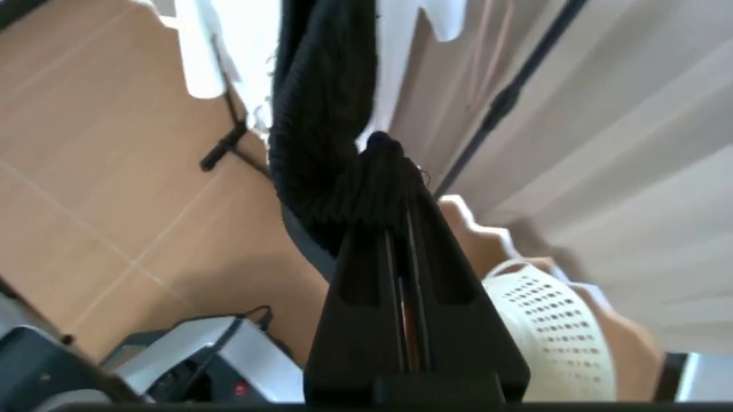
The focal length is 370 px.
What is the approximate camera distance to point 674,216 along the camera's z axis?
2.757ft

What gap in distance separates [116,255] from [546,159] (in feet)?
4.404

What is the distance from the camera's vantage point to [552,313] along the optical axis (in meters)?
1.120

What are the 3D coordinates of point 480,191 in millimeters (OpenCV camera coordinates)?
(391, -46, 1277)

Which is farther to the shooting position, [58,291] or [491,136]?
[58,291]

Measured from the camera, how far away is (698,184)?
0.736m

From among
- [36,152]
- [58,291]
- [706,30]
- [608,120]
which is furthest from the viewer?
[36,152]

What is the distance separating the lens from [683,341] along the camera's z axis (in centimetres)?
119.8

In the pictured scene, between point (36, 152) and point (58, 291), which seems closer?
point (58, 291)

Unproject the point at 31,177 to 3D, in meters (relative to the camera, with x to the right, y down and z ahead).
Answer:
(-1.166, -0.094, 1.290)

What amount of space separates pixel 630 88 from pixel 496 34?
0.275 m

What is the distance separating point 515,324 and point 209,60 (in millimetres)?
1189

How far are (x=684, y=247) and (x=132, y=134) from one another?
5.778 ft

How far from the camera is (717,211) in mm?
765

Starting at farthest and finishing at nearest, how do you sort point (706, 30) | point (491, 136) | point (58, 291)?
point (58, 291) > point (491, 136) > point (706, 30)

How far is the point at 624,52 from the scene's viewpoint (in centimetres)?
65.7

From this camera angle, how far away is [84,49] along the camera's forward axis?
1.515 metres

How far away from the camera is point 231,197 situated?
4.428 ft

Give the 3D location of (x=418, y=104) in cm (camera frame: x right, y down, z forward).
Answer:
(14.8, -28.0, 104.6)

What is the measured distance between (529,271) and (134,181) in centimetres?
133.7

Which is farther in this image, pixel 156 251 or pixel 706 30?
pixel 156 251

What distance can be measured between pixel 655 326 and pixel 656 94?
0.973 m

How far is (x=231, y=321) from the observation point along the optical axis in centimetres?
94.7
